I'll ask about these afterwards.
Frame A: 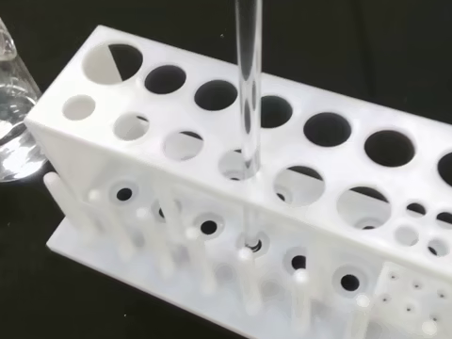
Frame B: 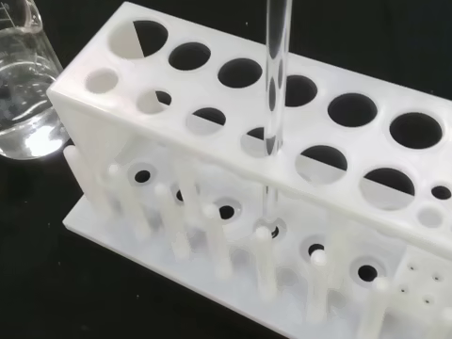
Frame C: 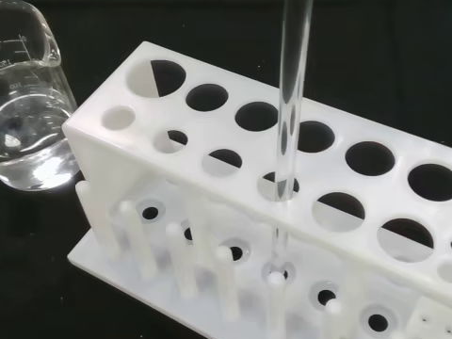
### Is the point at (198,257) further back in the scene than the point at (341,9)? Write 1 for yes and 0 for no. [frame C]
0

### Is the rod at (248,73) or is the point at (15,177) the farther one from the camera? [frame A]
the point at (15,177)

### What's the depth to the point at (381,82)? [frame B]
26.2 centimetres

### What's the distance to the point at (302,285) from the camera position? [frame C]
30.8 centimetres

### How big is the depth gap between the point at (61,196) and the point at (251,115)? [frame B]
9.4 centimetres

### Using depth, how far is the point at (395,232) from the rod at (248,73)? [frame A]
8.8 centimetres

